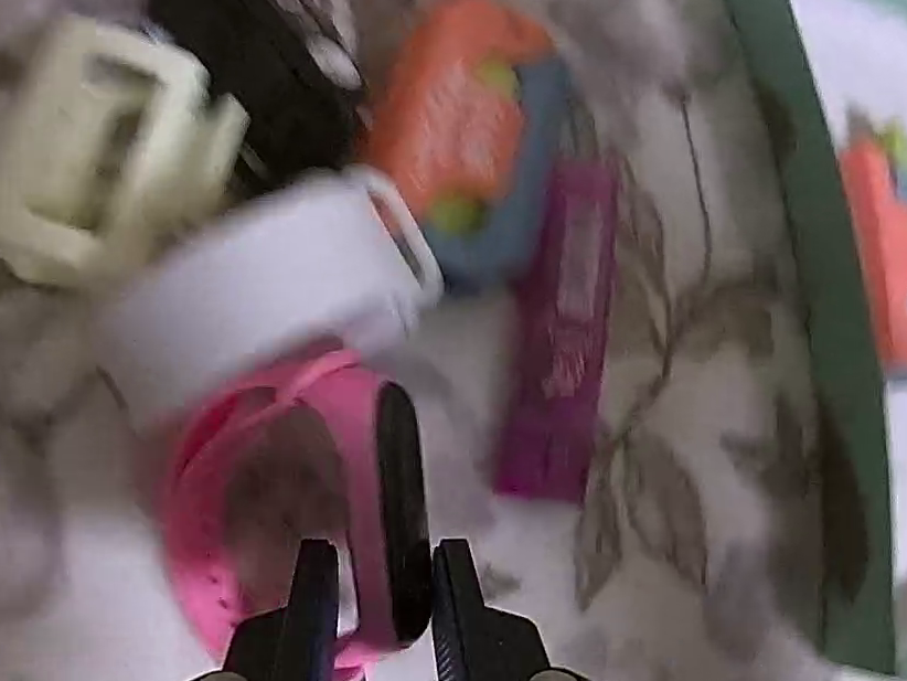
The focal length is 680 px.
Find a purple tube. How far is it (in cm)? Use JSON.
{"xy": [565, 289], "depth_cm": 14.6}
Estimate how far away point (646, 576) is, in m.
0.15
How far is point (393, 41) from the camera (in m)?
0.16
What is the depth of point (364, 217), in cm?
10.8
